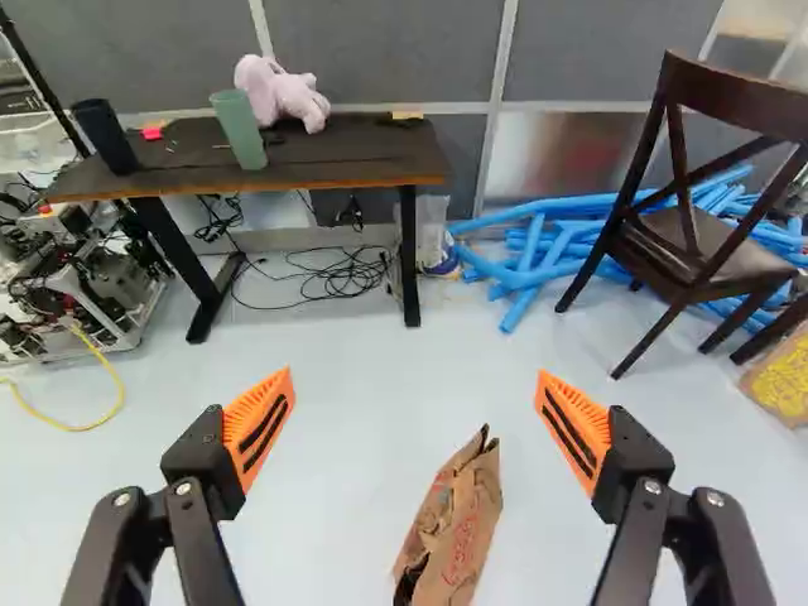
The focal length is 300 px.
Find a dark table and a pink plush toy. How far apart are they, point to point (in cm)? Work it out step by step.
Dark table: pixel (316, 168), depth ≈ 83.1 cm
Pink plush toy: pixel (282, 94), depth ≈ 96.4 cm
Offset across the image ≈ 34.7 cm
Depth offset = 96.4 - 83.1 = 13.3 cm
Distance = √(offset across the image² + depth offset²) = √(34.7² + 13.3²) = 37.2 cm
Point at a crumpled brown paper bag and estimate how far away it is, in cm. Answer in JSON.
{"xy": [456, 530], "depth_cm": 59.0}
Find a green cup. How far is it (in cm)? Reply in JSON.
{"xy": [239, 128], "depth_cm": 72.6}
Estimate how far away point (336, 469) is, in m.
0.897
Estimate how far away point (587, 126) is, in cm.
136.8
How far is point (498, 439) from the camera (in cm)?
63.1
